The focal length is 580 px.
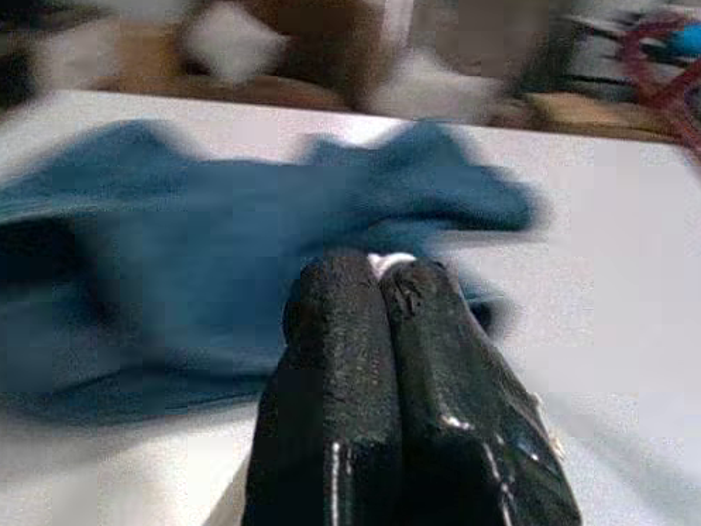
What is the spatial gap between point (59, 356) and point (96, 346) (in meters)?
0.016

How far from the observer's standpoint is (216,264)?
0.329 m

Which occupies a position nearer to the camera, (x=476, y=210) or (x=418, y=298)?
(x=418, y=298)

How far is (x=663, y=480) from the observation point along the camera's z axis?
0.903 feet

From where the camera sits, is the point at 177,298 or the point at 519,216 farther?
the point at 519,216

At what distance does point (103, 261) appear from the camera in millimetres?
255

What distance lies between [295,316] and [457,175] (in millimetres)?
418

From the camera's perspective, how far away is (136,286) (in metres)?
0.258

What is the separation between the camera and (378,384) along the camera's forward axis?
0.210 ft

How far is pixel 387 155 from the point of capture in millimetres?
442

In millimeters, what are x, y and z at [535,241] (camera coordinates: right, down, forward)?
(148, -17, 466)

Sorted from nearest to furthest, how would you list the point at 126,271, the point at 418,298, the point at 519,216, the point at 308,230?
the point at 418,298 → the point at 126,271 → the point at 308,230 → the point at 519,216

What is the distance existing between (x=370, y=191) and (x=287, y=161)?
169 mm

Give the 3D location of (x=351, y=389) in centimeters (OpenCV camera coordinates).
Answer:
(0.0, 1.4, 6.2)

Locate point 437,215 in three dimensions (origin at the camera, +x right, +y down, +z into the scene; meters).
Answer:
(0.067, -0.037, 0.447)

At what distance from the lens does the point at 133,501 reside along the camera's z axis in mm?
232

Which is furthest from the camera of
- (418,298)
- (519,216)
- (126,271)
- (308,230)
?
(519,216)

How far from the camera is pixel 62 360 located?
26.0 centimetres

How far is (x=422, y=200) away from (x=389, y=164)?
38 millimetres

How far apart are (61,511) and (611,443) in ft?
0.828

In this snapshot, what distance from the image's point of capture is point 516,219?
1.538 feet

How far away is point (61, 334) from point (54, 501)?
0.241ft

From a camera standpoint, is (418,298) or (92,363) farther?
(92,363)
